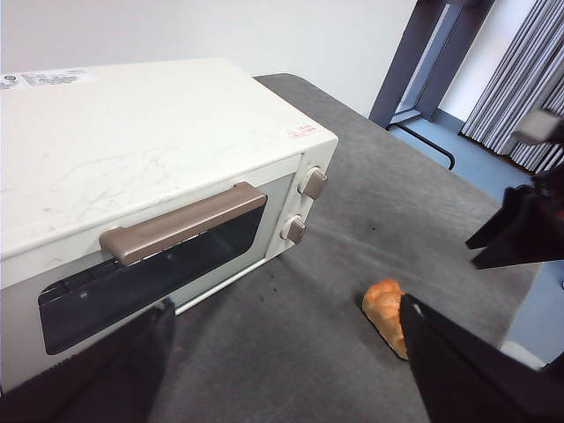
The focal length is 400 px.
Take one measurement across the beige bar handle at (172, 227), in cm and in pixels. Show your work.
Actual span ≈ 13.3 cm
Edge pixels: (108, 251), (264, 195)
Apparent span = √((264 - 108)² + (251 - 195)²) = 166 px
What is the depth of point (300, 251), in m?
0.601
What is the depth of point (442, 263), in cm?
67.9
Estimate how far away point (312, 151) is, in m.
0.424
